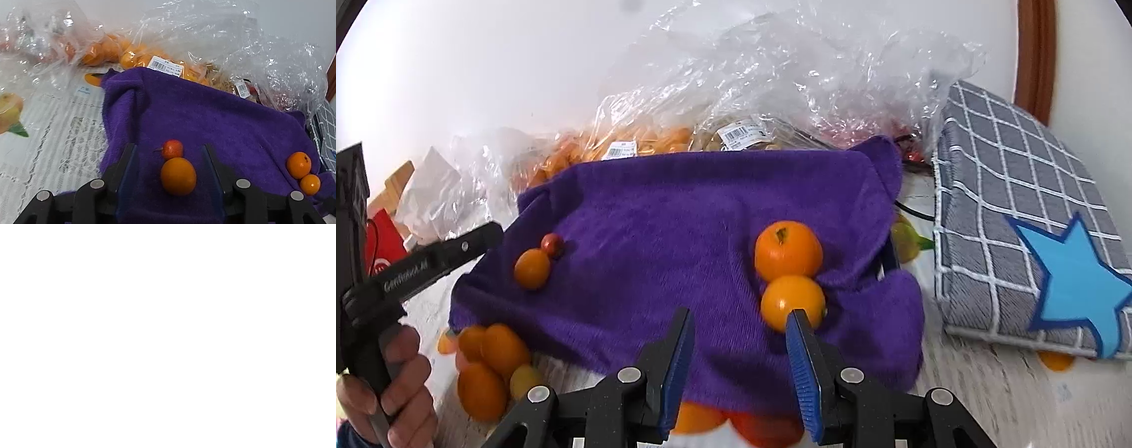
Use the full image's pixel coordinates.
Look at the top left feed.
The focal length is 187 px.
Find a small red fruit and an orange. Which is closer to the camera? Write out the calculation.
Small red fruit: at (172, 149), depth ~ 18.1 cm
Orange: at (178, 175), depth ~ 15.0 cm
Depths: 15.0 < 18.1
Closer to the camera: orange
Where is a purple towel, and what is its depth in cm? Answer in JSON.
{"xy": [203, 115], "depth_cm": 28.3}
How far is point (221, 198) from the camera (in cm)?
7.1
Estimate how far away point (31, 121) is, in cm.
16.3
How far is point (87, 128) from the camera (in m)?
0.190
